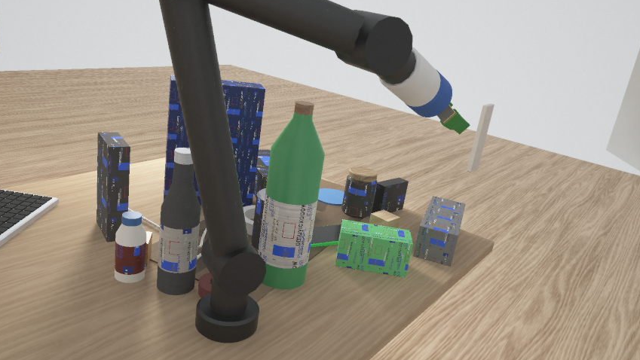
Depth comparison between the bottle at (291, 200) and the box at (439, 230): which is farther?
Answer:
the box
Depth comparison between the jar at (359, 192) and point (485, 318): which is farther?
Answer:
point (485, 318)
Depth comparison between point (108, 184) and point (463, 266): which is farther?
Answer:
point (463, 266)
